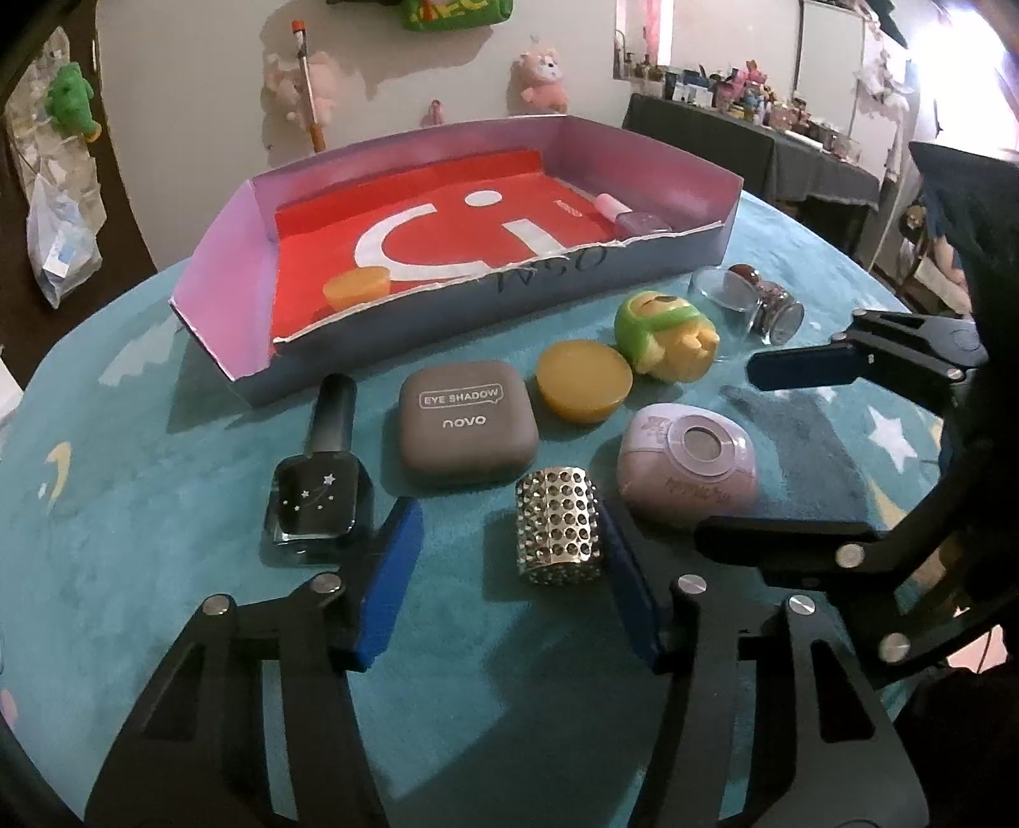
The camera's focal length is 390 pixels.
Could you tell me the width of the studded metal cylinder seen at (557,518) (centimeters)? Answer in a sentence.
The real width of the studded metal cylinder seen at (557,518) is roughly 2.3 cm.
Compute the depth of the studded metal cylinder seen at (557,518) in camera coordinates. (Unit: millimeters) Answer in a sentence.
The studded metal cylinder seen at (557,518) has a depth from the camera of 106 mm.
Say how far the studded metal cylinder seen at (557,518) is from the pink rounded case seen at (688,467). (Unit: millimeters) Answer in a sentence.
The distance of the studded metal cylinder seen at (557,518) from the pink rounded case seen at (688,467) is about 44 mm.
